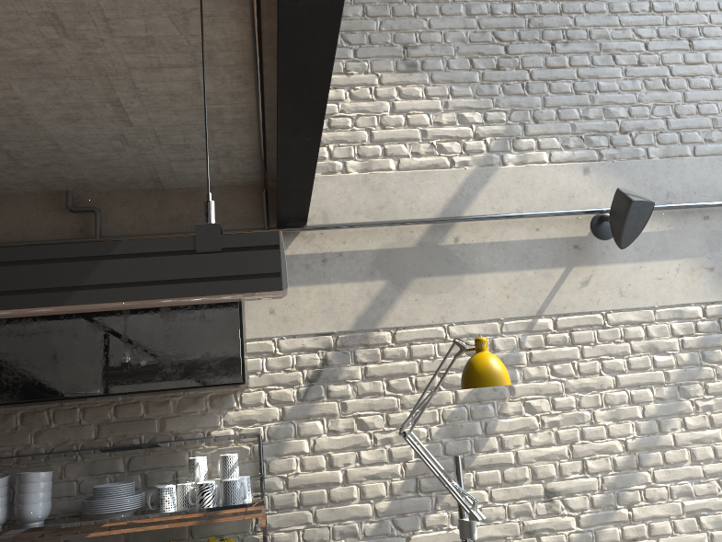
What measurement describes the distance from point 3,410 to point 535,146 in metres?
2.83

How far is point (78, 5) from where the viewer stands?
2128 millimetres

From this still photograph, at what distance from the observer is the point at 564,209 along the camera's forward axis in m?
4.15

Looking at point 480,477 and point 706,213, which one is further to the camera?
point 706,213

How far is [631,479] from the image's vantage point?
396cm

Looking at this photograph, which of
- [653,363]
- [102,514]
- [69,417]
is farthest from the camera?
[653,363]

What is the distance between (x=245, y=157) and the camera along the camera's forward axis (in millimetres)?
3567

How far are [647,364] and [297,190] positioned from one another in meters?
2.01

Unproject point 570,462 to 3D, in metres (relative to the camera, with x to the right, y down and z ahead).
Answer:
(1.01, 0.92, 3.94)

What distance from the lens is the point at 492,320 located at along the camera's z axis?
4.02m

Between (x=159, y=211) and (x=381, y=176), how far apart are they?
1.09 m

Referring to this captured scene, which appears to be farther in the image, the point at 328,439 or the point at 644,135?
the point at 644,135

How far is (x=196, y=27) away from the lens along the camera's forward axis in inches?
90.5

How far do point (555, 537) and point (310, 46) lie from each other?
2.82m

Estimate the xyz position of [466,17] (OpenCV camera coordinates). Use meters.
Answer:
(0.57, -1.36, 4.28)

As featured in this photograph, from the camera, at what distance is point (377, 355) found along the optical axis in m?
3.93

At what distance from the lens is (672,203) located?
13.8 feet

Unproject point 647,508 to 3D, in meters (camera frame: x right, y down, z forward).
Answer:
(1.38, 1.14, 3.95)

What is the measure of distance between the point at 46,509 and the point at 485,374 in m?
1.90

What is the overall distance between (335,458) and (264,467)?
1.06 feet

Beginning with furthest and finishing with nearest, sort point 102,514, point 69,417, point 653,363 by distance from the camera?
1. point 653,363
2. point 69,417
3. point 102,514

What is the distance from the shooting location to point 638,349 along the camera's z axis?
4.07 m
